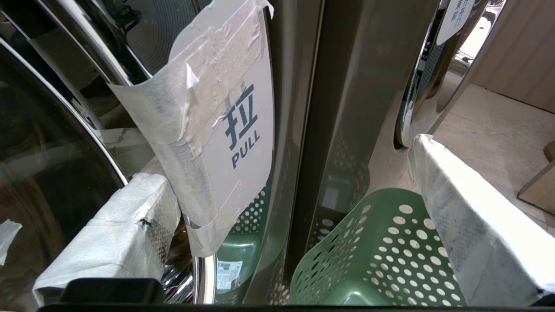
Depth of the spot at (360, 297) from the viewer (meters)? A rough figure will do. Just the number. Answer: 0.49
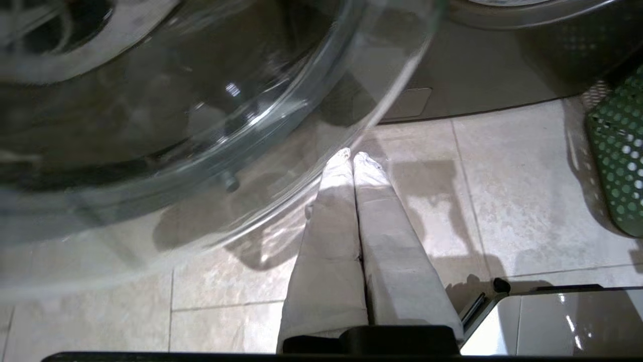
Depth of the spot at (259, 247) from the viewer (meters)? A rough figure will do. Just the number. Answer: 0.71
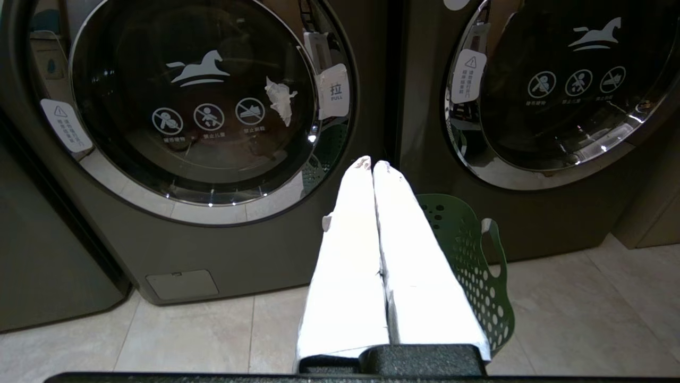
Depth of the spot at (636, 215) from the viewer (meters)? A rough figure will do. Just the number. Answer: 1.00
